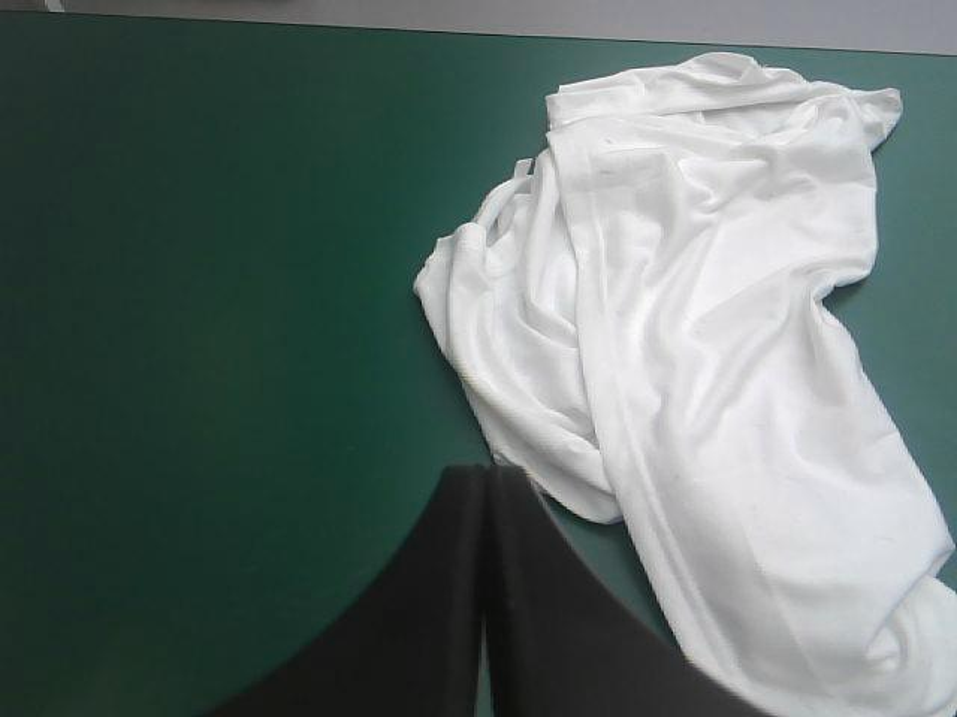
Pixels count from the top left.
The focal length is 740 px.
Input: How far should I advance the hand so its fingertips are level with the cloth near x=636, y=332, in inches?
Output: 13.6 inches.
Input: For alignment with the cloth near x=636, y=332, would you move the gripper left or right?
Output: Right.
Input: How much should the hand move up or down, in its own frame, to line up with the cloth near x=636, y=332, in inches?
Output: Down by 4.0 inches.
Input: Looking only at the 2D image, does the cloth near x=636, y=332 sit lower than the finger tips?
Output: No.
